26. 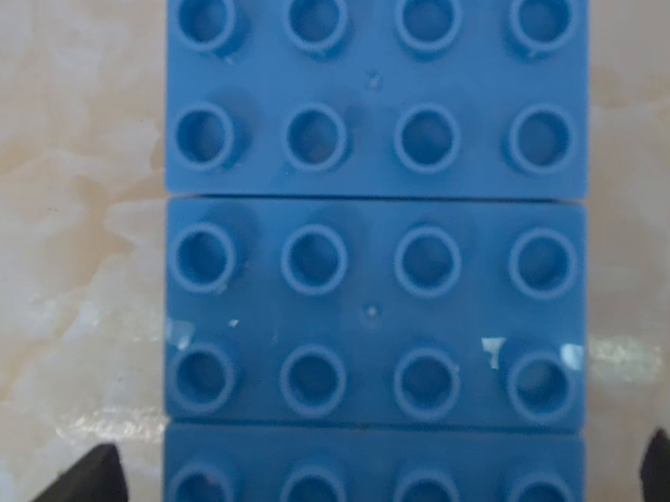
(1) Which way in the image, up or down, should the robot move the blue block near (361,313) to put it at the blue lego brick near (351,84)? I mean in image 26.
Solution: up
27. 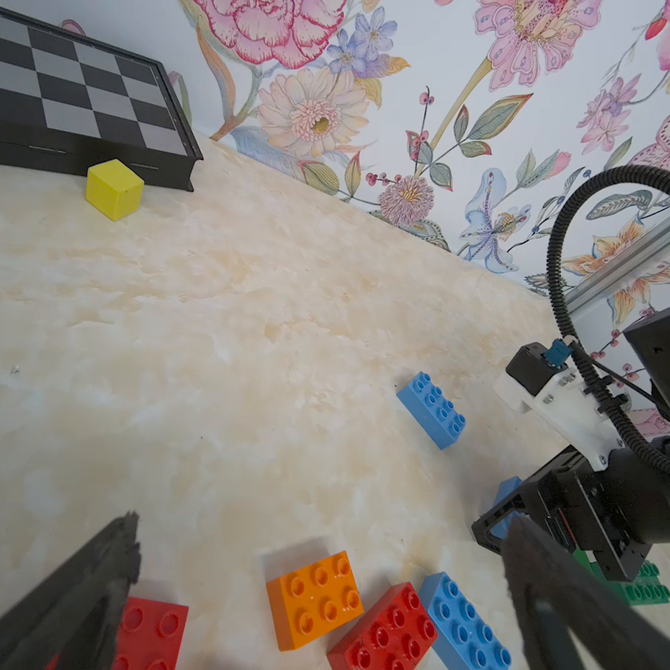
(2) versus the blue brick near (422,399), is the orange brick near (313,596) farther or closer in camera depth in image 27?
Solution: closer
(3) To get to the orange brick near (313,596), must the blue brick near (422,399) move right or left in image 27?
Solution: left
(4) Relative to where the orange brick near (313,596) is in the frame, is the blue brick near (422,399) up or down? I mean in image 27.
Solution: up
